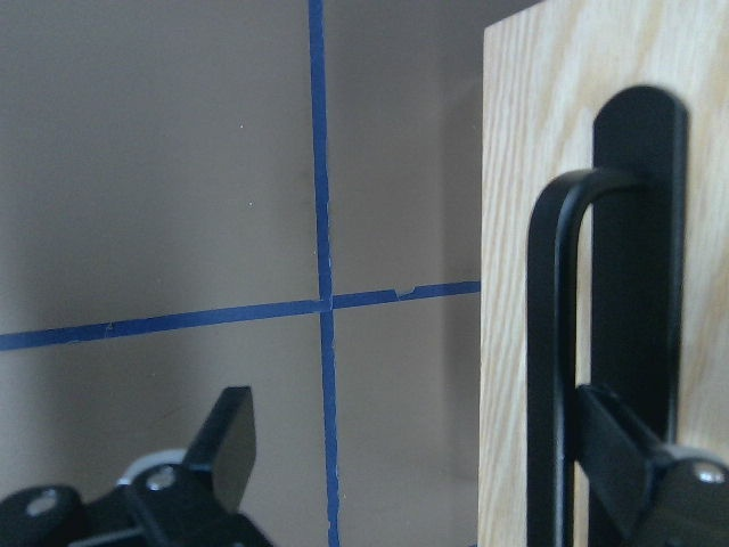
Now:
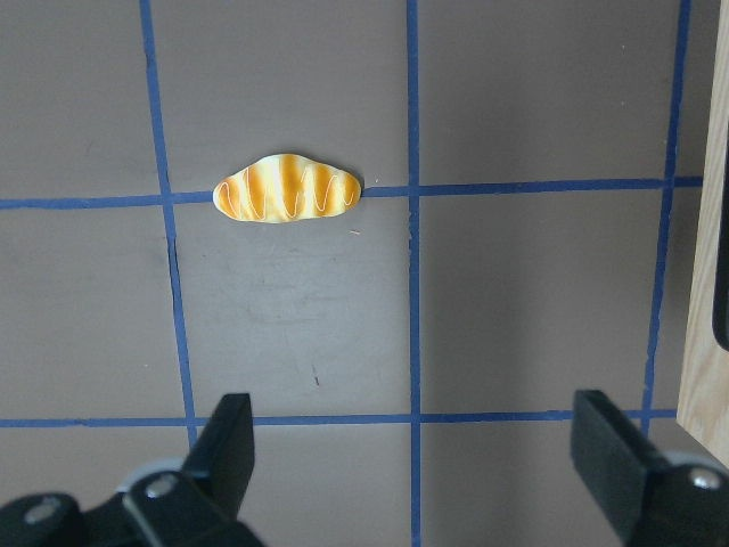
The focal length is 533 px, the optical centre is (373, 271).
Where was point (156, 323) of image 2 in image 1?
out of view
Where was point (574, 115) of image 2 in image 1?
[183, 222]
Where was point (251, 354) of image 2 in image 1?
out of view
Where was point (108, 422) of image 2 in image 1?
out of view
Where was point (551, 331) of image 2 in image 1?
hidden
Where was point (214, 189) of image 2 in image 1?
out of view
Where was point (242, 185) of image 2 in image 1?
out of view
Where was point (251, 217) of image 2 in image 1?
out of view
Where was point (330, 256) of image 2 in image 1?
out of view
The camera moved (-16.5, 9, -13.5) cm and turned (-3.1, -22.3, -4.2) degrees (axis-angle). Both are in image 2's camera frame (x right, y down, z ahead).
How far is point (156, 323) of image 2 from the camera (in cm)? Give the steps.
Same point in image 1: out of view, so can't triangulate
Depth ≈ 54.6 cm
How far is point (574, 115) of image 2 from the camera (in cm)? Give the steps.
Same point in image 1: (183, 222)
Lens distortion: small
Corrected for the turn = (183, 222) rotated by (3.1, 22.3, 4.2) degrees = (402, 190)
Shift in x = 402 − 574 = -172 px
Pixels from centre = 402 − 373 = 29 px
Depth = (focal length × move right − pixels from centre × move ahead) ÷ shift = (533 × (-16.5) − 29 × (-13.5)) ÷ (-172) = (-8794.5 − (-391.5)) ÷ (-172) = -8403 ÷ (-172) = 48.9 cm
